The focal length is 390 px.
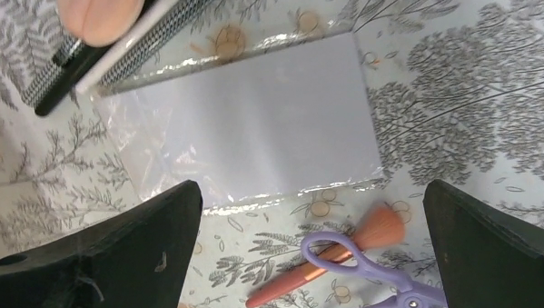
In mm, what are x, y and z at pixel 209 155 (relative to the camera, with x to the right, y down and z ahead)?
(-36, 1, 239)

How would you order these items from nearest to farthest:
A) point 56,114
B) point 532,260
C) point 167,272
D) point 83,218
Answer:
point 532,260, point 167,272, point 56,114, point 83,218

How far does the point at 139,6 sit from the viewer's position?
19.1cm

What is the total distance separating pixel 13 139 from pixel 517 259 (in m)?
0.29

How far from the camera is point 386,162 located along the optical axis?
214 millimetres

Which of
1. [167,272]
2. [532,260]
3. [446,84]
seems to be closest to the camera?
[532,260]

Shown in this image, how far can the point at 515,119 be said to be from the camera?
188mm

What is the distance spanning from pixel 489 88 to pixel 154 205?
0.17 metres

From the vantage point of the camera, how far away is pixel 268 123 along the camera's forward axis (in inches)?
8.75

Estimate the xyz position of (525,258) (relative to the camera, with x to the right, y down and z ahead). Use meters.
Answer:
(0.050, 0.021, 0.073)

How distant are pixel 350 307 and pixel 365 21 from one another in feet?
0.58

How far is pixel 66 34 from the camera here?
0.23 meters

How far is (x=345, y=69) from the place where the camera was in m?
0.20

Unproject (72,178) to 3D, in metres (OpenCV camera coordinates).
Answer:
(-0.129, 0.016, 0.270)

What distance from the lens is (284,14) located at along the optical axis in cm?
19.9

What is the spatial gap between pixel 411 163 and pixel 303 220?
0.07 meters

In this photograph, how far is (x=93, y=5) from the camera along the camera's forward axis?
19.4cm

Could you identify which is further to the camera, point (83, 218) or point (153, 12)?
point (83, 218)

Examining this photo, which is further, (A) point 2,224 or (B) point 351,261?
(A) point 2,224

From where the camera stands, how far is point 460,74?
0.19 m

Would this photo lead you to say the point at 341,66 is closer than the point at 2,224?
Yes

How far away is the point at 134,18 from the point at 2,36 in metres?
0.10

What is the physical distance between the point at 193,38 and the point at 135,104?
5.5 cm
